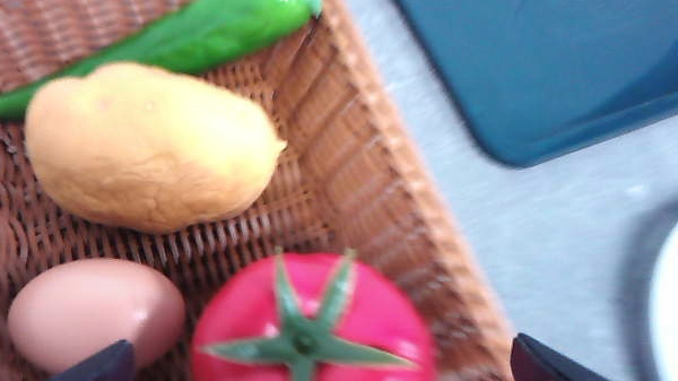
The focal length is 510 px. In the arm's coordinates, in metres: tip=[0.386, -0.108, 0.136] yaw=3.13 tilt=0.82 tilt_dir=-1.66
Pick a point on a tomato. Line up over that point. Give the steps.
Tomato: at (314, 369)
Going straight down, the gripper lands at: (319, 375)
Gap right in the picture ~ -0.002 m
Gap up in the picture ~ 0.002 m
Picture right, in the arm's axes = (cos(yaw), sin(yaw)) = (cos(3.13), sin(3.13)) = (-1.000, 0.012)
Picture up, in the arm's axes = (-sin(yaw), cos(yaw)) = (-0.012, -1.000)
Move = gap right * picture right + gap up * picture up = -0.002 * (-1.000, 0.012) + 0.002 * (-0.012, -1.000) = (0.002, -0.002) m
Goal = tip + move = (0.386, -0.108) + (0.002, -0.002) = (0.388, -0.110) m
Distance to move = sqrt(0.002**2 + (-0.002)**2) = 0.003 m
Already lined up (within 0.02 m)? 0.003 < 0.02, so yes
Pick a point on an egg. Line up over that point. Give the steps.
Egg: at (93, 311)
Going straight down, the gripper lands at: (319, 375)
Gap right in the picture ~ -0.078 m
Gap up in the picture ~ 0.026 m
Picture right, in the arm's axes = (cos(yaw), sin(yaw)) = (cos(3.13), sin(3.13)) = (-1.000, 0.012)
Picture up, in the arm's axes = (-sin(yaw), cos(yaw)) = (-0.012, -1.000)
Move = gap right * picture right + gap up * picture up = -0.078 * (-1.000, 0.012) + 0.026 * (-0.012, -1.000) = (0.078, -0.027) m
Goal = tip + move = (0.386, -0.108) + (0.078, -0.027) = (0.464, -0.135) m
Distance to move = sqrt(0.078**2 + (-0.027)**2) = 0.083 m
Already lined up (within 0.02 m)? 0.083 >= 0.02, so no
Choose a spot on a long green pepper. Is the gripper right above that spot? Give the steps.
Long green pepper: at (170, 36)
Going straight down, the gripper lands at: (319, 375)
Gap right in the picture ~ -0.066 m
Gap up in the picture ~ 0.150 m
Picture right, in the arm's axes = (cos(yaw), sin(yaw)) = (cos(3.13), sin(3.13)) = (-1.000, 0.012)
Picture up, in the arm's axes = (-sin(yaw), cos(yaw)) = (-0.012, -1.000)
Move = gap right * picture right + gap up * picture up = -0.066 * (-1.000, 0.012) + 0.150 * (-0.012, -1.000) = (0.064, -0.151) m
Goal = tip + move = (0.386, -0.108) + (0.064, -0.151) = (0.450, -0.259) m
Distance to move = sqrt(0.064**2 + (-0.151)**2) = 0.164 m
Lined up (within 0.02 m)? 0.164 >= 0.02, so no
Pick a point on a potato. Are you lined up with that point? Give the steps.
Potato: at (148, 145)
Going straight down, the gripper lands at: (319, 375)
Gap right in the picture ~ -0.062 m
Gap up in the picture ~ 0.081 m
Picture right, in the arm's axes = (cos(yaw), sin(yaw)) = (cos(3.13), sin(3.13)) = (-1.000, 0.012)
Picture up, in the arm's axes = (-sin(yaw), cos(yaw)) = (-0.012, -1.000)
Move = gap right * picture right + gap up * picture up = -0.062 * (-1.000, 0.012) + 0.081 * (-0.012, -1.000) = (0.061, -0.082) m
Goal = tip + move = (0.386, -0.108) + (0.061, -0.082) = (0.447, -0.190) m
Distance to move = sqrt(0.061**2 + (-0.082)**2) = 0.102 m
Lined up (within 0.02 m)? 0.102 >= 0.02, so no
